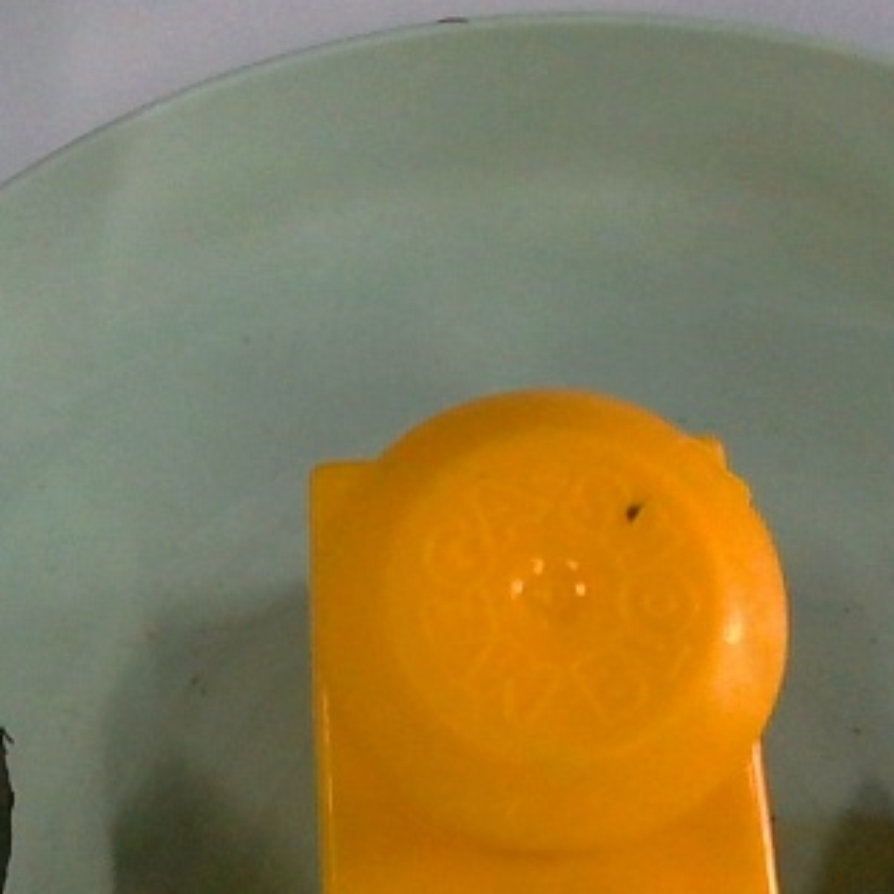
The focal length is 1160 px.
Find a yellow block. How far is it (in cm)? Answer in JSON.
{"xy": [549, 588], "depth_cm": 7.1}
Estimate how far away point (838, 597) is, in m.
0.11
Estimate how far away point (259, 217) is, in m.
0.12
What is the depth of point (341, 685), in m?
0.07
